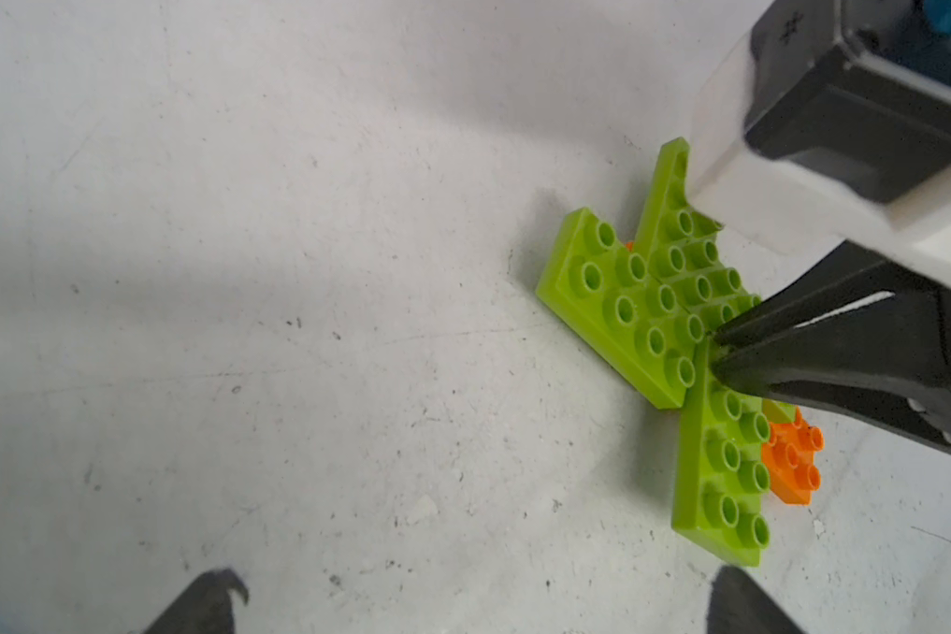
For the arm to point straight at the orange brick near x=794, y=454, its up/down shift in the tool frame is 9.4 cm down.
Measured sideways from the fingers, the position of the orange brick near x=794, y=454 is 13.8 cm right.
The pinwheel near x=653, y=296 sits 13.4 cm from the gripper's fingertips.
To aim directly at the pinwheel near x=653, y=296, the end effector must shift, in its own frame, down.
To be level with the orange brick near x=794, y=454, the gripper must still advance 12.0 cm.
